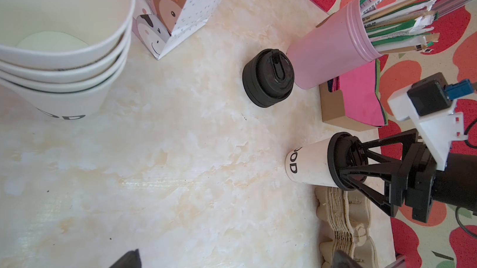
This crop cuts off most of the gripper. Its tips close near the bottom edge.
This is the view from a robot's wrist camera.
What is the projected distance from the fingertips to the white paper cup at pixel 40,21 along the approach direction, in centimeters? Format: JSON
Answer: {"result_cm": 12}
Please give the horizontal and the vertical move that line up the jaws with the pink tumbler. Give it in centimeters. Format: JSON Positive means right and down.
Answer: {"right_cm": 18, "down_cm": -7}
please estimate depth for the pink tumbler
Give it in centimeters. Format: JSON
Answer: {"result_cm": 36}
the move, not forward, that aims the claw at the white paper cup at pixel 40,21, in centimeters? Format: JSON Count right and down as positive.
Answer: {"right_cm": -16, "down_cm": -10}
